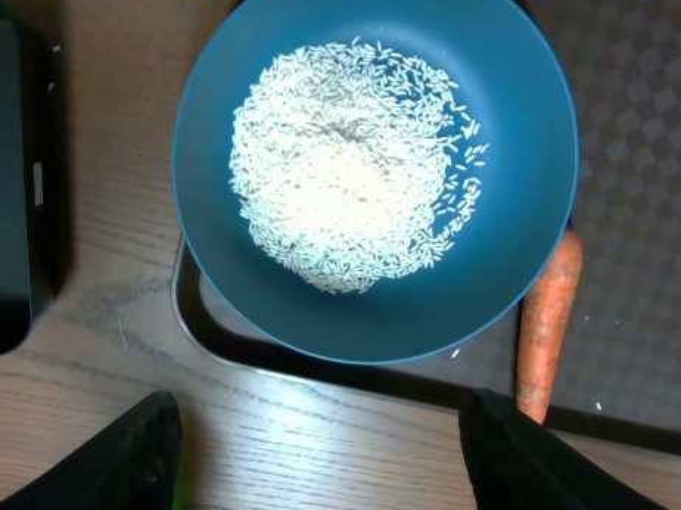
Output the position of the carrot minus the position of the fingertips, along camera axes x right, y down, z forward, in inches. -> (5.3, 0.0, 7.3)
